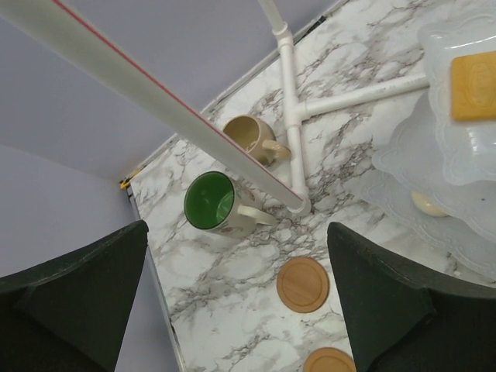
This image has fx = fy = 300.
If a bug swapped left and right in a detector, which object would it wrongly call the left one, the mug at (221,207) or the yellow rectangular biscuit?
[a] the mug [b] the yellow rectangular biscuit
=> b
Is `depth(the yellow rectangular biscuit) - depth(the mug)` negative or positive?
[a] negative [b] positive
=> a
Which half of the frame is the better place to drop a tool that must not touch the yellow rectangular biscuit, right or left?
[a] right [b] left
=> b
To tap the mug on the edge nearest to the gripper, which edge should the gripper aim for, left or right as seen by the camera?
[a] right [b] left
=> a
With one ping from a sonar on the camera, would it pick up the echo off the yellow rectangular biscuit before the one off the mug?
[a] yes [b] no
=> a
